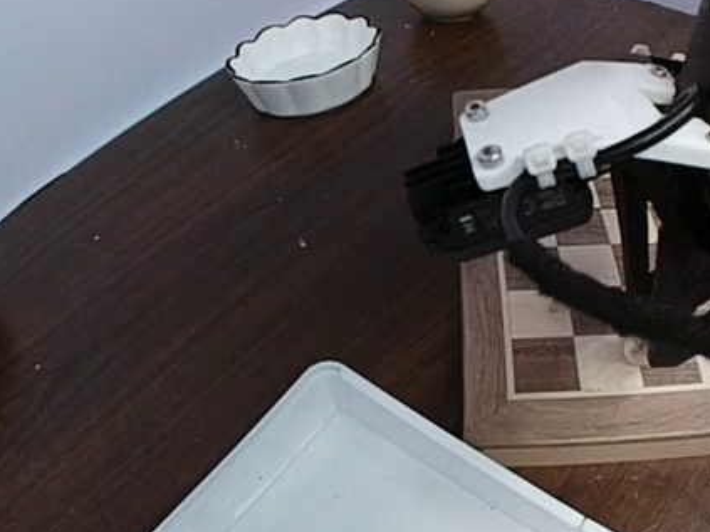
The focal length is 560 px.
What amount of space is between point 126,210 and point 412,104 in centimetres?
25.3

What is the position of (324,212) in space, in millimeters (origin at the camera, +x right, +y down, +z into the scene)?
(-21, -37, 387)

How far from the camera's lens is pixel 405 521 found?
23.1cm

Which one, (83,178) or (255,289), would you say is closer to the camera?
(255,289)

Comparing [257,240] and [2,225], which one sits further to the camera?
[2,225]

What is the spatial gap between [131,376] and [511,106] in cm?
26.4

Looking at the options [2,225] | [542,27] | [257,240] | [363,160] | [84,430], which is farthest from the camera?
[542,27]

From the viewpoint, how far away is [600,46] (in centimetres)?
49.0

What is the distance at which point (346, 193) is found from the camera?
0.396 metres

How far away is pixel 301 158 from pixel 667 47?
378mm

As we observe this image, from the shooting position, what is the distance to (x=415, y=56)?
20.62 inches

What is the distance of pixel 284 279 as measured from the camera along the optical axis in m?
0.350

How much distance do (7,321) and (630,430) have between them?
1.365 ft

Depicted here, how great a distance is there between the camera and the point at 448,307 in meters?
0.313

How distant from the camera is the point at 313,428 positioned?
26.1 centimetres

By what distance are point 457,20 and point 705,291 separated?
49.9 centimetres

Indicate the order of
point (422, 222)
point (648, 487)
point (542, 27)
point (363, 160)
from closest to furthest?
point (422, 222) → point (648, 487) → point (363, 160) → point (542, 27)

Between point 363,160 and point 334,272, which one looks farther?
point 363,160

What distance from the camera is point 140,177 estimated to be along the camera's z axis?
468 mm

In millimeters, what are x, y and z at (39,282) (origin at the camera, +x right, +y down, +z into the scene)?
(-248, 12, 396)

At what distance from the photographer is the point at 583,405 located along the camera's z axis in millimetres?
231

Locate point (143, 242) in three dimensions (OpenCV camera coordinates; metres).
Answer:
(-0.159, -0.018, 0.403)

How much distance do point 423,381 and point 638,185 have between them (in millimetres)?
147
